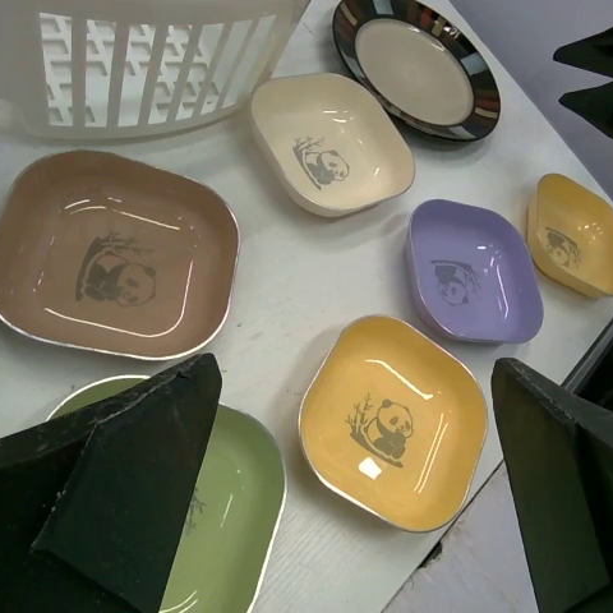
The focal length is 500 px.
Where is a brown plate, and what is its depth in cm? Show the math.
Location: (113, 252)
Edges: (93, 349), (126, 160)
Apparent size = sqrt((126 - 93)^2 + (349 - 160)^2) = 192 px
True size: about 13.5 cm
Distance = focal length * true size / apparent size = 500 * 13.5 / 192 = 35.2 cm
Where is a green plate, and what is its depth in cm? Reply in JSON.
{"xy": [231, 522], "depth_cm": 32.1}
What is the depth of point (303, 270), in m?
0.42
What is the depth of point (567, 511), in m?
0.09
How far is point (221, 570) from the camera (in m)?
0.30
